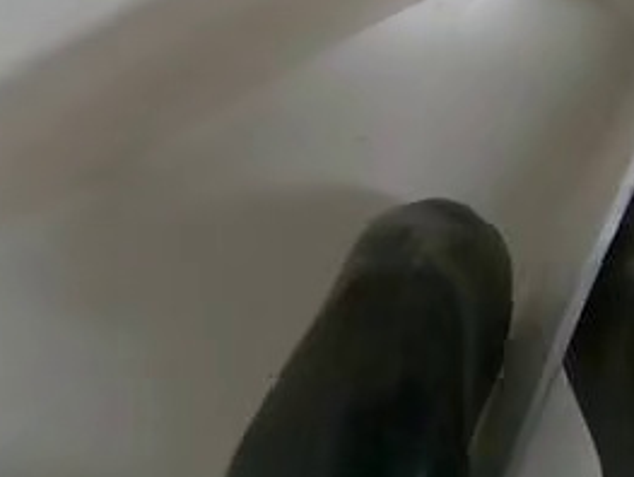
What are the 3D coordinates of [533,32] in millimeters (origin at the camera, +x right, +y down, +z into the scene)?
(27, -26, 119)

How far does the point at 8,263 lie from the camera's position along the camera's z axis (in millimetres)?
123

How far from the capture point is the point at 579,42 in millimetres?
117

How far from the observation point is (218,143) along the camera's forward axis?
0.12 meters

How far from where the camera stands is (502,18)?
0.12 metres

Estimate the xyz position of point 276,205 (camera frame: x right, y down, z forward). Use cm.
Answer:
(-0.5, -0.4, 12.2)

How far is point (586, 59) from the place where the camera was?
11.7 cm

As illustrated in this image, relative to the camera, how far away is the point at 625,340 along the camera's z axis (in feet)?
0.24

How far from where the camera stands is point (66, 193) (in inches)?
4.77

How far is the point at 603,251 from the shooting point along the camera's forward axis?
0.08 metres

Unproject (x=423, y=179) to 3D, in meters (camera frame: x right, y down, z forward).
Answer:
(0.013, -0.007, 0.120)

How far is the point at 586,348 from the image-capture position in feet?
0.27
